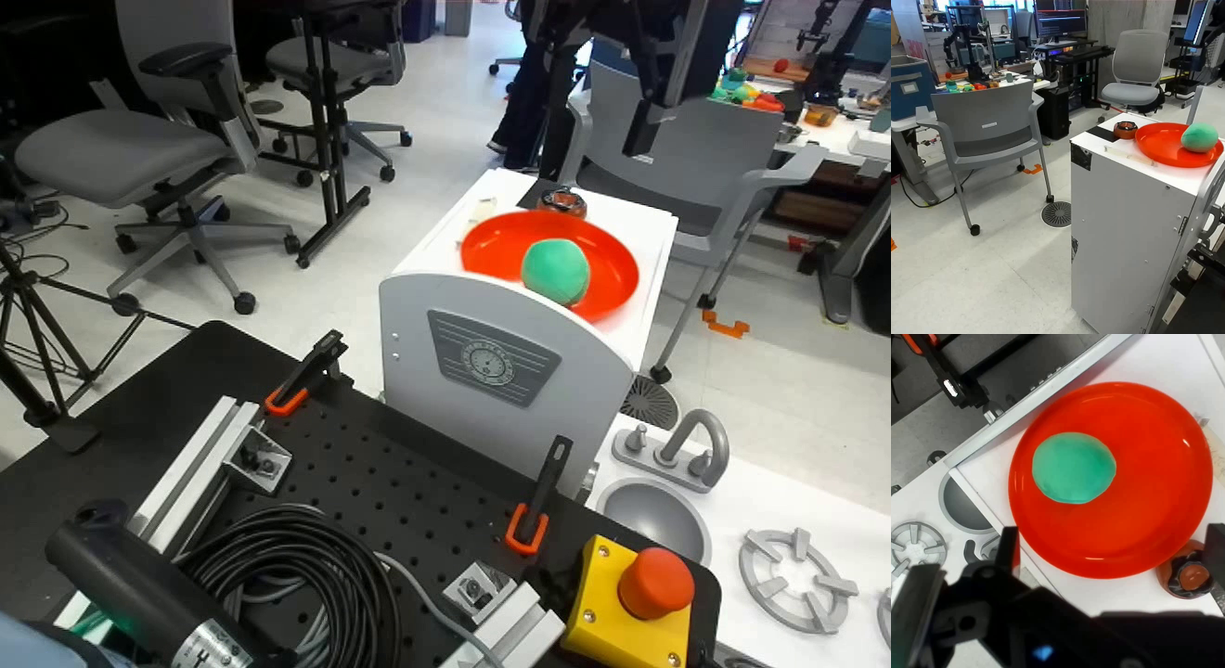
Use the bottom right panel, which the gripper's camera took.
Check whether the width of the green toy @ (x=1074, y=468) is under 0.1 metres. Yes.
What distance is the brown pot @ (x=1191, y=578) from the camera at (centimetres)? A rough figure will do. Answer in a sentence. The brown pot @ (x=1191, y=578) sits 33 centimetres from the camera.
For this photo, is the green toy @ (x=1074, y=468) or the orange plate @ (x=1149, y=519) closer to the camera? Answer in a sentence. Looking at the green toy @ (x=1074, y=468) and the orange plate @ (x=1149, y=519), what sits nearer the lens is the green toy.
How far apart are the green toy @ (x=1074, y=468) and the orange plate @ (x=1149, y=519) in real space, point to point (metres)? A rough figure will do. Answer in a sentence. The estimated distance from the orange plate @ (x=1149, y=519) to the green toy @ (x=1074, y=468) is 0.11 metres.
